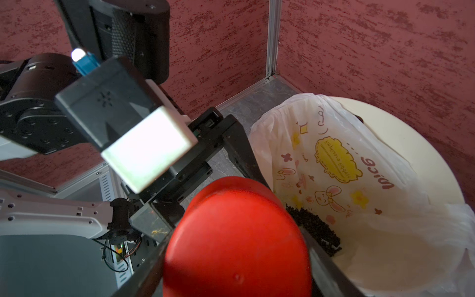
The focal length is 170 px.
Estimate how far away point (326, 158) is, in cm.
34.7
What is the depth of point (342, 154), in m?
0.323
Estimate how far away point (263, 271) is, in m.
0.068
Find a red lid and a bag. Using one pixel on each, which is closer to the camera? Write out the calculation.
Red lid: at (236, 251), depth ≈ 6.8 cm
Bag: at (332, 172), depth ≈ 35.7 cm
Compare the depths: 6.8 < 35.7
Closer: red lid
